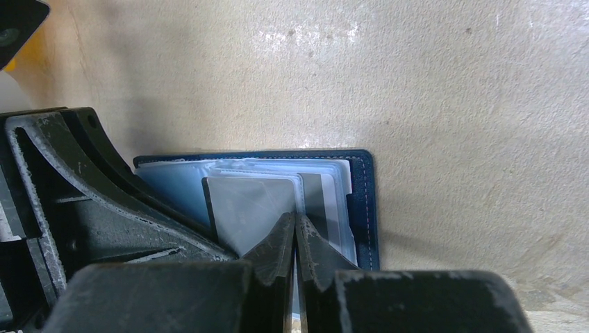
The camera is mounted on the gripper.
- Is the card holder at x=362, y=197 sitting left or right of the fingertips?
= right
